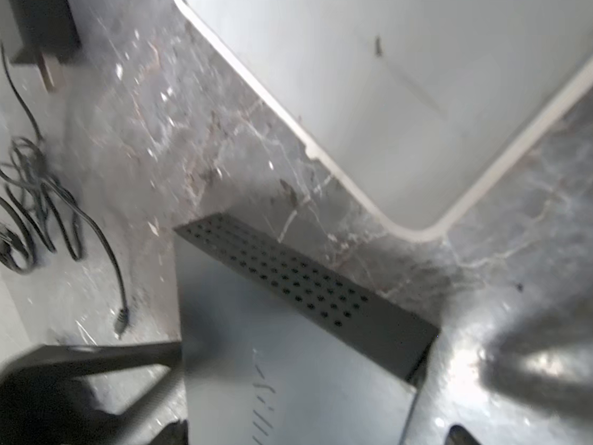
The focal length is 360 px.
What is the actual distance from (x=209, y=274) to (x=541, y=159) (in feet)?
0.343

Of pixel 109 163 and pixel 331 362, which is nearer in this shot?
pixel 331 362

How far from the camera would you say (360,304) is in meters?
0.109

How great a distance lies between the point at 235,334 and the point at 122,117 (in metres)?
0.128

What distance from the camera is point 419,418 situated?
0.117 m

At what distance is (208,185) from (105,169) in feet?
0.336

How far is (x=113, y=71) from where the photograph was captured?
18.5 cm

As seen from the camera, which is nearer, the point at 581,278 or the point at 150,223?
the point at 581,278

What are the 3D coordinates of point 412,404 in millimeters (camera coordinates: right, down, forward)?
(29, 42, 85)

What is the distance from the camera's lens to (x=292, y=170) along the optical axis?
0.408 feet

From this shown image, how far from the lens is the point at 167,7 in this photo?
0.145 m

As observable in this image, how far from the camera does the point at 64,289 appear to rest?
0.368 metres

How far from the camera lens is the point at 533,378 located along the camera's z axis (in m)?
0.088

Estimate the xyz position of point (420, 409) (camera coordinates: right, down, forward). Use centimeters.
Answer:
(4.2, 5.9, 11.5)

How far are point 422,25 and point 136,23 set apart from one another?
0.461 feet

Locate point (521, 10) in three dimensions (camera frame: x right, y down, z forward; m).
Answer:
(0.035, -0.030, 0.054)

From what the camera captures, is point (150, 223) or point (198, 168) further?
point (150, 223)

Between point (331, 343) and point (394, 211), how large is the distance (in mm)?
41

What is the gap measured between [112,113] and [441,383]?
0.646 feet

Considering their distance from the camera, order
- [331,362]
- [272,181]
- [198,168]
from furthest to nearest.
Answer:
[198,168] > [272,181] > [331,362]

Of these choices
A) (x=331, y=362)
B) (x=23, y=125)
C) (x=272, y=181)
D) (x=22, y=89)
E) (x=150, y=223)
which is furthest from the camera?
(x=23, y=125)

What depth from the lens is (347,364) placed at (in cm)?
9.6

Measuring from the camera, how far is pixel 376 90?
0.241ft
